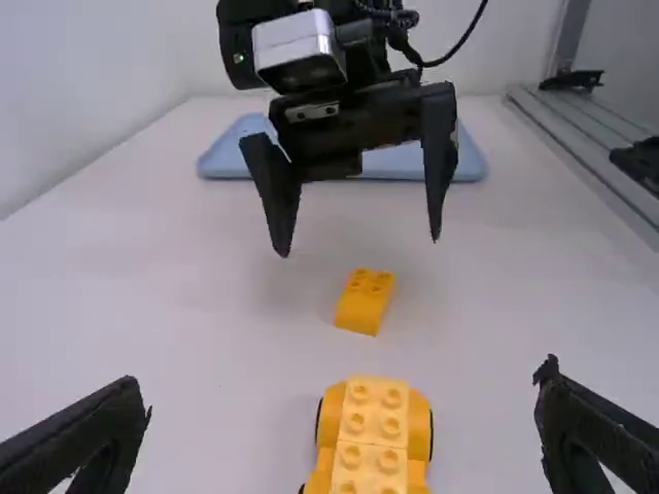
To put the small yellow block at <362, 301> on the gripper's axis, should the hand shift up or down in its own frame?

Down.

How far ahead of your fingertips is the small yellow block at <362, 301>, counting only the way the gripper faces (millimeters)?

174 millimeters.

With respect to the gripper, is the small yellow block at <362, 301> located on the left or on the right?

Right.

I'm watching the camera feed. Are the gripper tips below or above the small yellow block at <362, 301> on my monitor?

Below.

